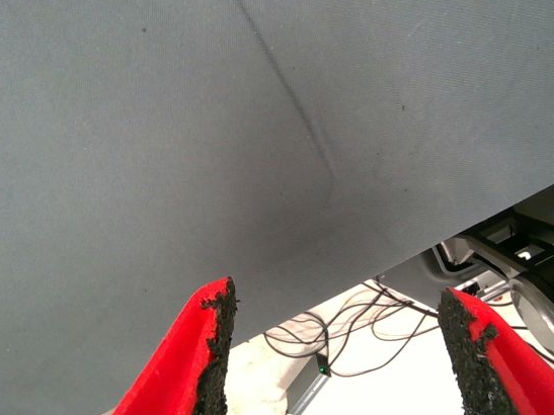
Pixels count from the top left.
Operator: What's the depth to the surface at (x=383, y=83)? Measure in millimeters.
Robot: 193 mm.
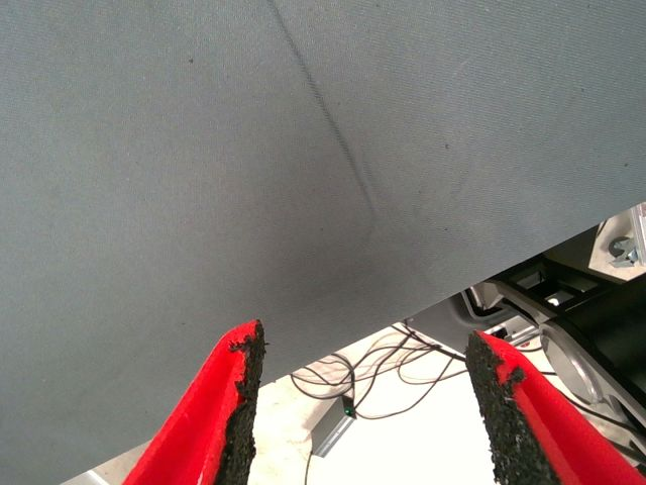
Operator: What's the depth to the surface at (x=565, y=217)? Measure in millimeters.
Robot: 226 mm.
